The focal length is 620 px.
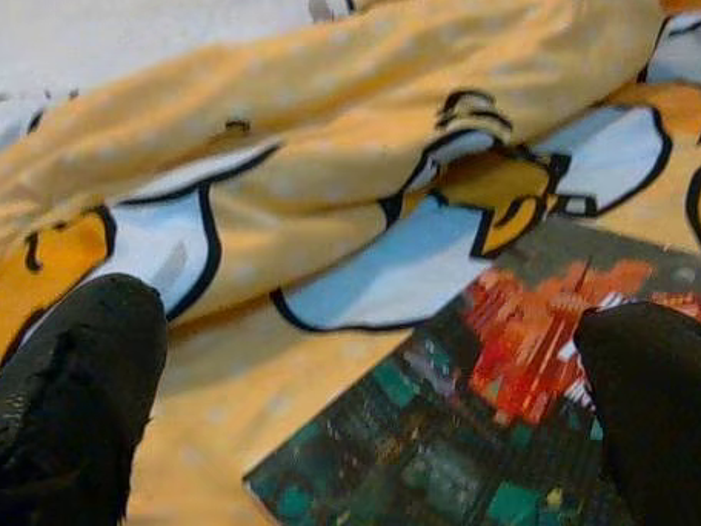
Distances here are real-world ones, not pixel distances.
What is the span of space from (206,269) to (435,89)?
0.162 meters

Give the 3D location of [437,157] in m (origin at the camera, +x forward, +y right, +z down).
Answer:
(0.315, 0.043, -0.053)

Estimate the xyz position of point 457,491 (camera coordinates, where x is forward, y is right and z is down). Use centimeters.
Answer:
(21.3, 3.6, 7.7)

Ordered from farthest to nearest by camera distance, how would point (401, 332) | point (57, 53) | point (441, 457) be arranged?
point (57, 53)
point (401, 332)
point (441, 457)

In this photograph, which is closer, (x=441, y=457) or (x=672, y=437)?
(x=672, y=437)

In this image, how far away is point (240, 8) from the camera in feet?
2.396

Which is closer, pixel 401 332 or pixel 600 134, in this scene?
pixel 401 332

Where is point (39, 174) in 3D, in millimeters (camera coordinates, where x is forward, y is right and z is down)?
(357, -182, -52)

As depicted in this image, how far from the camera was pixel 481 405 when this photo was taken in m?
0.238

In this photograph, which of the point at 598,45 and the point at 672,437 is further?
the point at 598,45

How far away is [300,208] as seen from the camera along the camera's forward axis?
0.975 ft

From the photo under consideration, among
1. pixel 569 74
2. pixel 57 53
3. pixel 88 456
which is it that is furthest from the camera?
pixel 57 53

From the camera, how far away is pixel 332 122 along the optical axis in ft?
1.105

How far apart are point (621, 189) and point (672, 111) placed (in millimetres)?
90

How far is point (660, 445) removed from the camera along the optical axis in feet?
0.267

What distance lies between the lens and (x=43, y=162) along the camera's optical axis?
36.5 cm

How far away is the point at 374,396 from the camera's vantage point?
25.1 cm

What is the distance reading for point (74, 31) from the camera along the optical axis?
763 mm

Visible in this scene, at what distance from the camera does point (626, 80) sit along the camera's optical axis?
1.261ft

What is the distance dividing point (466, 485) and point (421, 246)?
0.449ft

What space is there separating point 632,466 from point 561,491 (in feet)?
0.421

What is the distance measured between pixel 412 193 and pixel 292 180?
73mm

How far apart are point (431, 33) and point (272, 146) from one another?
13.2 cm
